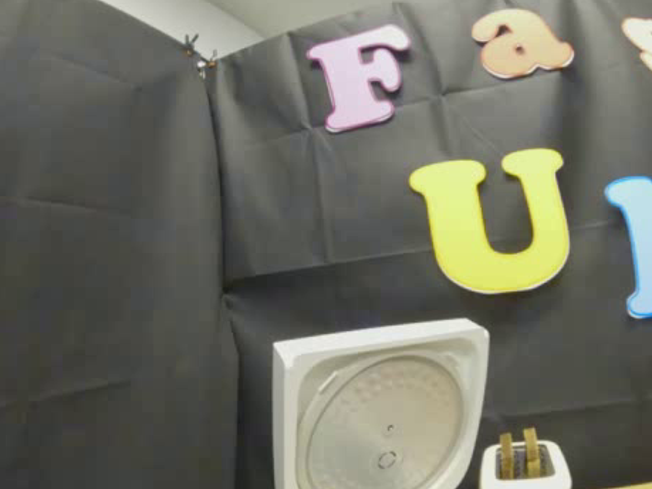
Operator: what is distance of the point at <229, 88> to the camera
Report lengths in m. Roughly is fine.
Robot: 1.39m
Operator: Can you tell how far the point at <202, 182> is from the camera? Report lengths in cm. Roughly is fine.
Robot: 125cm
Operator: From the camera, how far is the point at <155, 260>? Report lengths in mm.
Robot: 998mm
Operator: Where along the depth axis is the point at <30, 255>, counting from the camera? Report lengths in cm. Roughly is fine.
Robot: 69cm
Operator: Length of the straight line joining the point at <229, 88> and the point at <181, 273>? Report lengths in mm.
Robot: 744mm
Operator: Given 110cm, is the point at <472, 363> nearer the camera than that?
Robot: Yep
